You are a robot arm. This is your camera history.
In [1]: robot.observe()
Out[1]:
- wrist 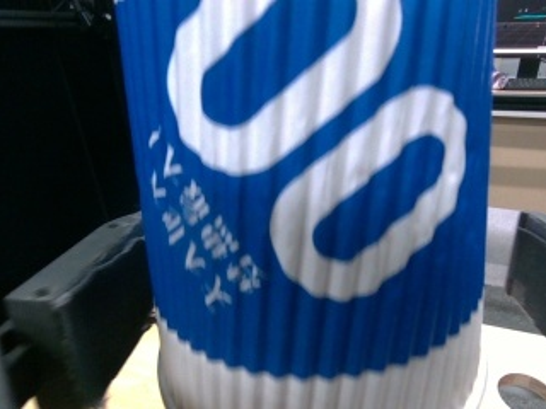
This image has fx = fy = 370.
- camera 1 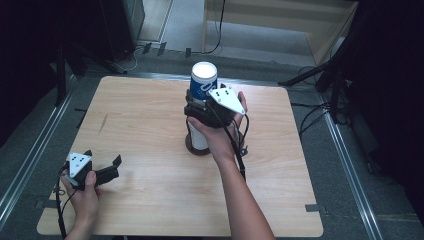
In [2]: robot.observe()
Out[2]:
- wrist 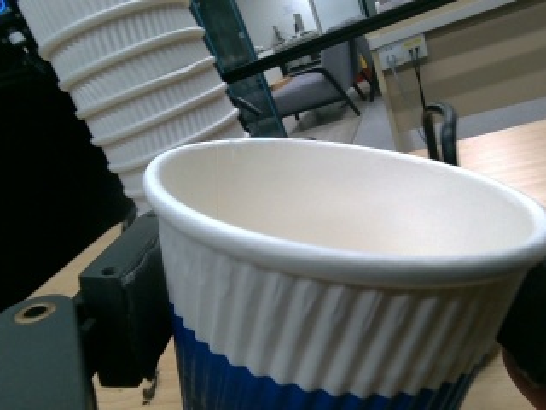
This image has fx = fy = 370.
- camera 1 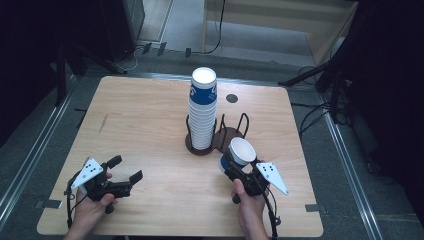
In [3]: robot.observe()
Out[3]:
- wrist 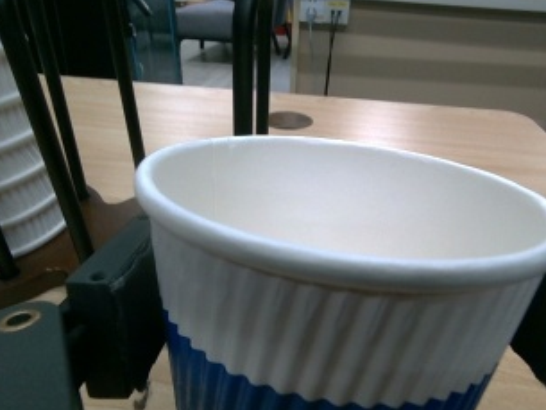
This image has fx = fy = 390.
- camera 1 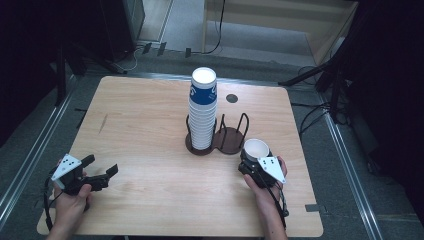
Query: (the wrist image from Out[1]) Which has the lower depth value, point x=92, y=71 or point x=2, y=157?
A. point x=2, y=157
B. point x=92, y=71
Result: A.
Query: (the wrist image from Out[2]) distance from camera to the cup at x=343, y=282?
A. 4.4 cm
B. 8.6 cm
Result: A.
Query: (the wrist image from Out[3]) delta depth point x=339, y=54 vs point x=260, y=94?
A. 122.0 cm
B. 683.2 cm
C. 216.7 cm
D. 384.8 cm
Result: A.
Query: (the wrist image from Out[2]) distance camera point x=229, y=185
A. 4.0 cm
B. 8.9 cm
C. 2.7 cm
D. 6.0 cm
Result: B.
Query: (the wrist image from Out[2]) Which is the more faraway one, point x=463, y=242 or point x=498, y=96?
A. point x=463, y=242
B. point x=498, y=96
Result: B.
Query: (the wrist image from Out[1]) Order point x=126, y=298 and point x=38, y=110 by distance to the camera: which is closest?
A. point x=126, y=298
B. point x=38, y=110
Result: A.
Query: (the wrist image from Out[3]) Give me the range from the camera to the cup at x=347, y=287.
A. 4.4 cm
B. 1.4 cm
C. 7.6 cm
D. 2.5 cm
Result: A.
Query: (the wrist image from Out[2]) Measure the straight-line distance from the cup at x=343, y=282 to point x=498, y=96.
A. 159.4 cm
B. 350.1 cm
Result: A.
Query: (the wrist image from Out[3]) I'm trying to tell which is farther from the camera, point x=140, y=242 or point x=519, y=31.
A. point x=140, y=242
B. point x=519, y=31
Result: B.
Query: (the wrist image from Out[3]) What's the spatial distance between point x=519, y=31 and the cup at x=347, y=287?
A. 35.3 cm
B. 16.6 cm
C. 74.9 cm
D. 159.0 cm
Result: D.
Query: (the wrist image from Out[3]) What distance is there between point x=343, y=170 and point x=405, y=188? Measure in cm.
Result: 1.6 cm
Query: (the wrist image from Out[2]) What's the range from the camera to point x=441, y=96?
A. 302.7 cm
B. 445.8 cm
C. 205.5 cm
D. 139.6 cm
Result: D.
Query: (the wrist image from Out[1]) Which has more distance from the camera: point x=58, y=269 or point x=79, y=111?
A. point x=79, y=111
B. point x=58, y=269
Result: A.
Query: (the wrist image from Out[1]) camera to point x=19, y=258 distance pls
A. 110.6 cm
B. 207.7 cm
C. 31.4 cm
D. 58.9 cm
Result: A.
